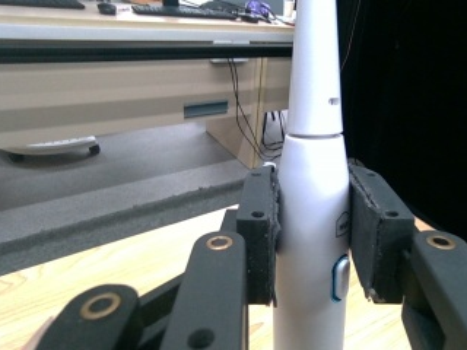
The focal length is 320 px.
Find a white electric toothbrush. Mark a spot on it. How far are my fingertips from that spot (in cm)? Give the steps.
Where the fingertips would meet: pixel (304, 196), depth ≈ 11.4 cm
White electric toothbrush: pixel (313, 266), depth ≈ 9.7 cm
Forward = object depth - fingertip depth = 9.7 - 11.4 = -1.7 cm
Right of the fingertips ≈ 0.1 cm
Down from the fingertips ≈ 2.0 cm
Total distance = √(forward² + right² + down²) = √((-1.7)² + 0.1² + 2.0²) = 2.6 cm
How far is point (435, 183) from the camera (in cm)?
87.2
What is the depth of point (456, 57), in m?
0.750
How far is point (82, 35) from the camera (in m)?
0.963
